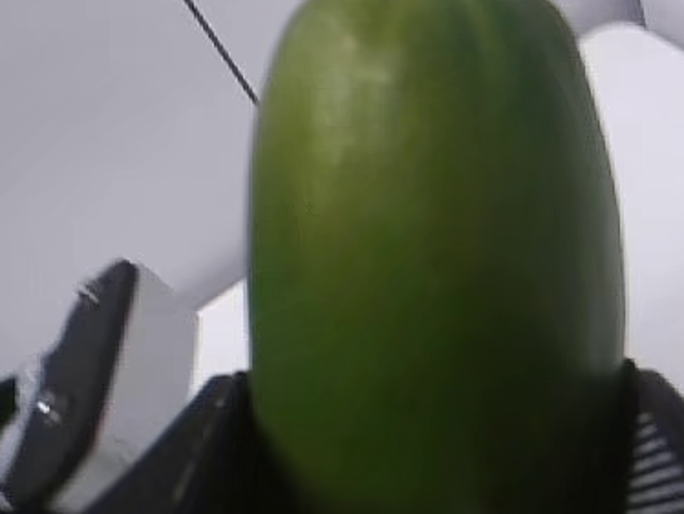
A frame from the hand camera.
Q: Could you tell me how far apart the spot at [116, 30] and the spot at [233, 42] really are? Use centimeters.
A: 8.2 centimeters
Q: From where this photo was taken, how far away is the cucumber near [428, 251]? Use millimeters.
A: 89 millimeters
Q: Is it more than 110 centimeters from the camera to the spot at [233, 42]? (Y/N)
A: N
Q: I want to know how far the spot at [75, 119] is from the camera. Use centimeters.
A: 65.0 centimeters
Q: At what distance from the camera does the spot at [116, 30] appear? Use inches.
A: 24.5 inches
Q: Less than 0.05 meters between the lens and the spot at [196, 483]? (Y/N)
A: N
